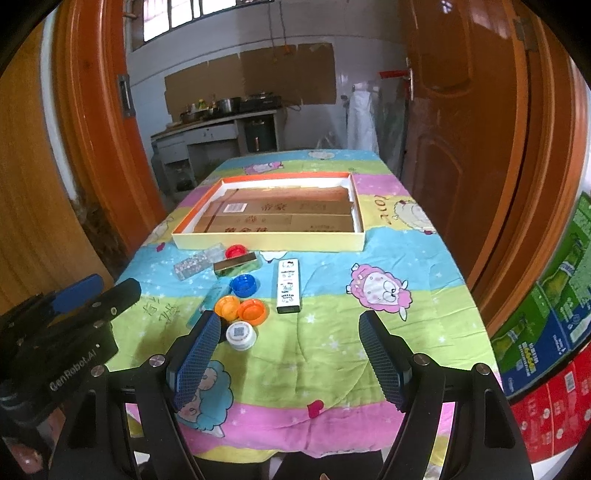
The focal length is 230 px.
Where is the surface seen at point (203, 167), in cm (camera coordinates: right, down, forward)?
(-86.1, -84.3, 201.8)

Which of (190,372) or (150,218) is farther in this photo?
(150,218)

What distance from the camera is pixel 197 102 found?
1.860m

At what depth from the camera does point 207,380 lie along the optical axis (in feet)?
0.614

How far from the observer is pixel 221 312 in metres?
0.242

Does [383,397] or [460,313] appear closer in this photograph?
[383,397]

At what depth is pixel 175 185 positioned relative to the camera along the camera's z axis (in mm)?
2059

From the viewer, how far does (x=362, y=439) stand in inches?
5.24

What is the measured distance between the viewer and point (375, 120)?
147.7 centimetres

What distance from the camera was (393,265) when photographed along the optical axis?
28.2cm

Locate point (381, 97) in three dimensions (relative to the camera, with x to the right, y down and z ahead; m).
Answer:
(0.868, -1.494, 1.693)

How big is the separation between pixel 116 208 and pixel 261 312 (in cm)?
33.6

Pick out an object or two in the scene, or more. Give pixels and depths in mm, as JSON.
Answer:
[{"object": "white remote-shaped box", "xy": [288, 286], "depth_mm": 260}, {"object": "shallow box", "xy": [270, 242], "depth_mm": 317}, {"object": "white cap", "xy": [241, 335], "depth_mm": 213}, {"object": "gold bar", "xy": [236, 267], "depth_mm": 292}, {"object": "blue cap", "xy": [245, 285], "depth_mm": 276}, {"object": "table", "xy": [425, 281], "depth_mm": 255}]

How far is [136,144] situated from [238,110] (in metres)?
1.593

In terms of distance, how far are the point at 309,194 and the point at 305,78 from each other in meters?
1.971

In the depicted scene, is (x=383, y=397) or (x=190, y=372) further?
(x=383, y=397)

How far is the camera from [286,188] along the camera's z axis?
1.594 feet

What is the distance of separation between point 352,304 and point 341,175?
0.313 meters
